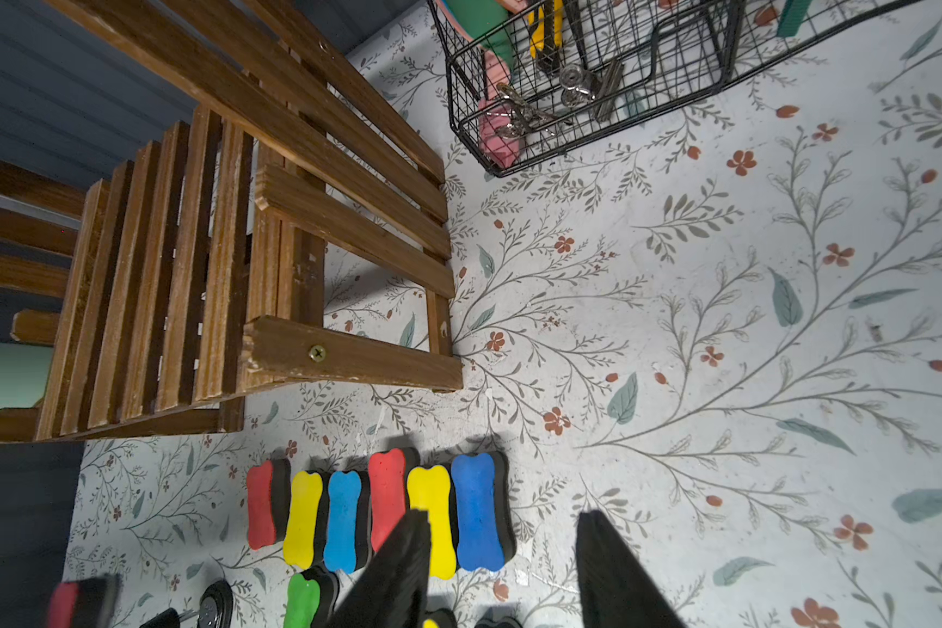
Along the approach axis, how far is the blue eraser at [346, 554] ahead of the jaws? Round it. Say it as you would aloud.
twelve centimetres
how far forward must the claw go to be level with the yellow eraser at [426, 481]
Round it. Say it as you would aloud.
thirteen centimetres
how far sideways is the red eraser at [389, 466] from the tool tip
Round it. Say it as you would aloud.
ten centimetres left
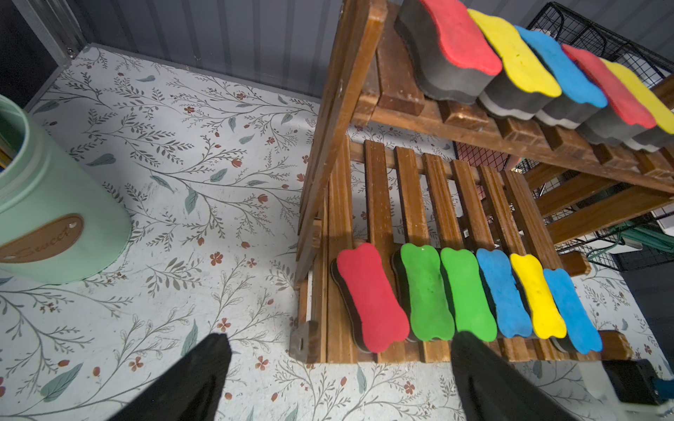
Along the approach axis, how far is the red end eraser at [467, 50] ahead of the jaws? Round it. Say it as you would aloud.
eight centimetres
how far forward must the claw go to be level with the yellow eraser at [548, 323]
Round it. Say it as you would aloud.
eight centimetres
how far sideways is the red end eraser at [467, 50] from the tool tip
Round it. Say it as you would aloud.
six centimetres right
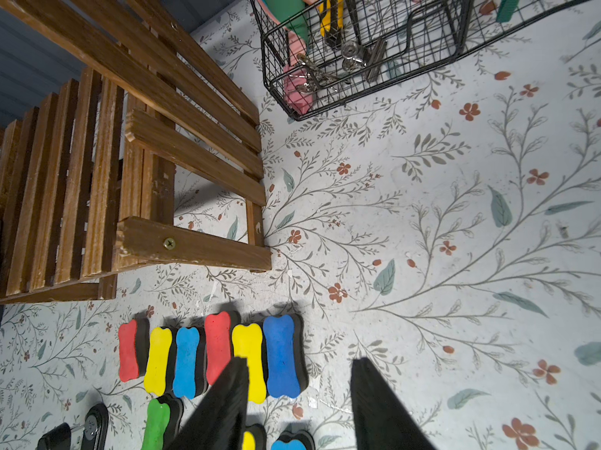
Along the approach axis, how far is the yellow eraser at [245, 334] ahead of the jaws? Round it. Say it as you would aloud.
fourteen centimetres
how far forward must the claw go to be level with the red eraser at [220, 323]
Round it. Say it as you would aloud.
fifteen centimetres
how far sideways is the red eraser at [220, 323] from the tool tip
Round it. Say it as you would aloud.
ten centimetres left
